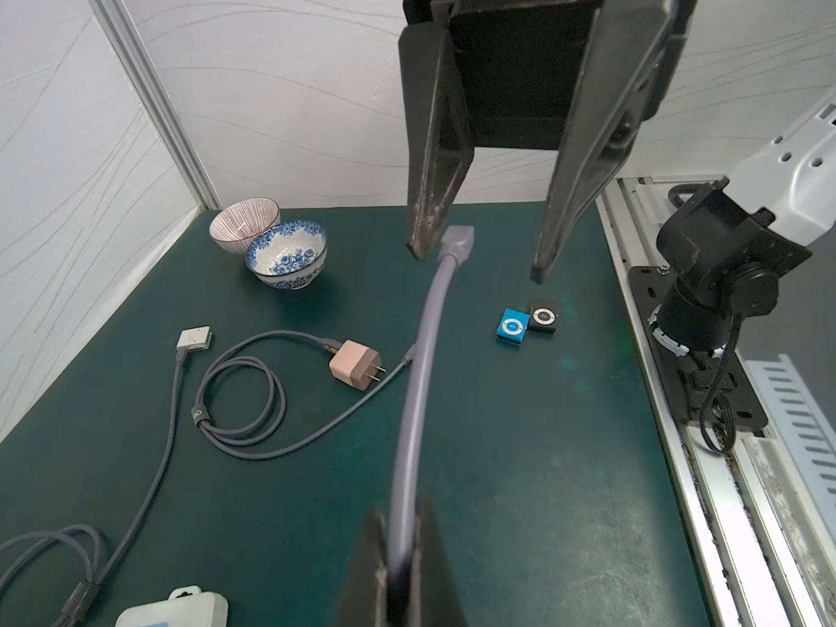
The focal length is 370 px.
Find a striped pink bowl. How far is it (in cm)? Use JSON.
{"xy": [249, 217], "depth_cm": 62.3}
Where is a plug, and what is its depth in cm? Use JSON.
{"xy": [356, 367], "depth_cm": 41.0}
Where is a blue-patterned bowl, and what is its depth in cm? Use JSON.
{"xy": [286, 252], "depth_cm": 57.0}
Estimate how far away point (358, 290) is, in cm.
52.8
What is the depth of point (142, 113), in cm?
64.7
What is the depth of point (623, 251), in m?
0.491
